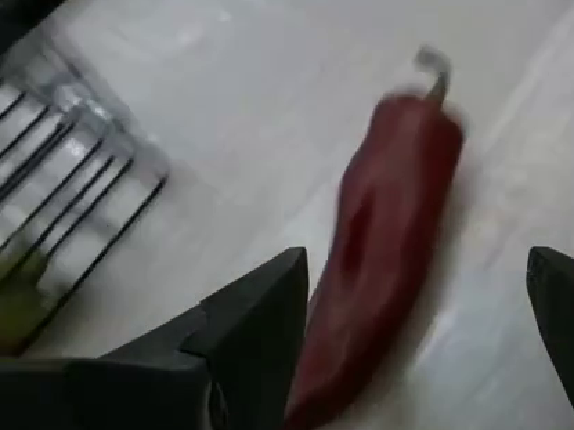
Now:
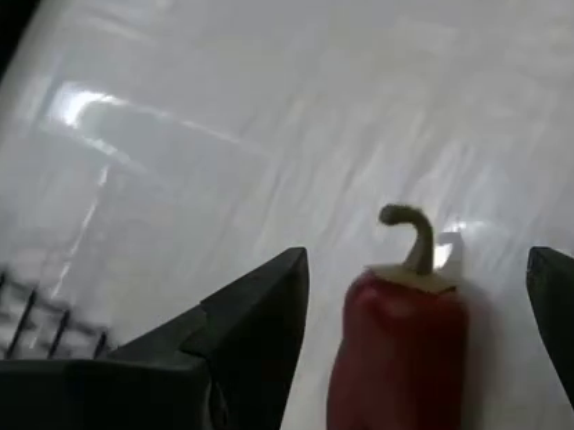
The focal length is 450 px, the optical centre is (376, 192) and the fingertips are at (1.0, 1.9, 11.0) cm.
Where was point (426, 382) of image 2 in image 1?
[422, 172]
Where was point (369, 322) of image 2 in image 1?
[391, 126]
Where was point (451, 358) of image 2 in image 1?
[443, 167]
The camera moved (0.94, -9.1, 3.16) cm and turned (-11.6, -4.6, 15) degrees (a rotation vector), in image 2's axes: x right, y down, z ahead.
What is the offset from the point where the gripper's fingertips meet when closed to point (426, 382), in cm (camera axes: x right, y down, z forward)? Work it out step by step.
Same point in image 1: (422, 172)
Lens distortion: small
With the camera's turn undone = (422, 172) rotated by (11.6, 4.6, -15) degrees = (441, 62)
Disparity in y = 62 - 382 = -320 px
Pixels from centre = 62 - 192 = -130 px
Depth = (focal length * move down - pixels from centre * move ahead) / disparity = (450 * (-9.1) - (-130) * 3.16) / (-320) = (-4095 - (-410.8)) / (-320) = -3684.2 / (-320) = 11.5 cm
Right of the camera = (x - centre x) * depth / focal length = (426 - 376) * 11.5 / 450 = 1.3 cm
Down from the camera = (y - centre y) * depth / focal length = (382 - 192) * 11.5 / 450 = 4.9 cm
From the fingertips = (right, down, depth) - fingertips = (1.3, 4.9, 11.5) - (1.0, 1.9, 11.0) = (0.3, 3.0, 0.5) cm
Would closing now pinch that exact spot? no
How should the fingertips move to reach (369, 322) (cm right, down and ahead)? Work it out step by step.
Same point in image 1: (391, 126)
Lens distortion: small
With the camera's turn undone = (391, 126) rotated by (11.6, 4.6, -15) degrees = (398, 23)
Disparity in y = 23 - 322 = -299 px
Pixels from centre = 23 - 192 = -169 px
Depth = (focal length * move down - pixels from centre * move ahead) / disparity = (450 * (-9.1) - (-169) * 3.16) / (-299) = (-4095 - (-534.04)) / (-299) = -3560.96 / (-299) = 11.9 cm
Right of the camera = (x - centre x) * depth / focal length = (369 - 376) * 11.9 / 450 = -0.2 cm
Down from the camera = (y - centre y) * depth / focal length = (322 - 192) * 11.9 / 450 = 3.4 cm
From the fingertips = (right, down, depth) - fingertips = (-0.2, 3.4, 11.9) - (1.0, 1.9, 11.0) = (-1.2, 1.5, 0.9) cm
Would closing now pinch that exact spot? maybe
